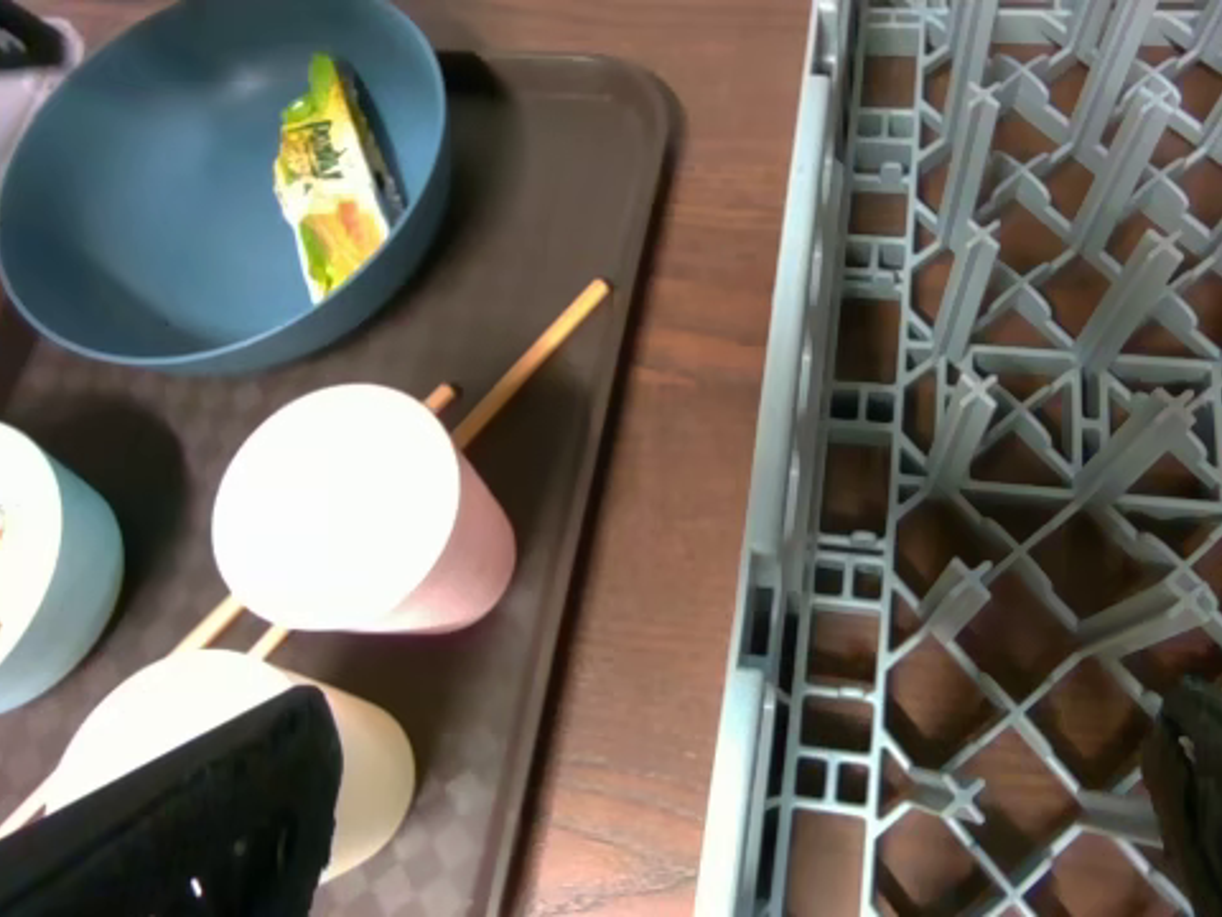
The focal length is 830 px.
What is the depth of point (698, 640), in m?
0.305
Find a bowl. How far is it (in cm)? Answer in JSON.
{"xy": [143, 238], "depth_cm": 38.8}
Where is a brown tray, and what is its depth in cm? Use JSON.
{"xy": [563, 118], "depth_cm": 39.8}
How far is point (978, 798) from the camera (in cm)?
27.7
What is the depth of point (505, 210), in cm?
38.2
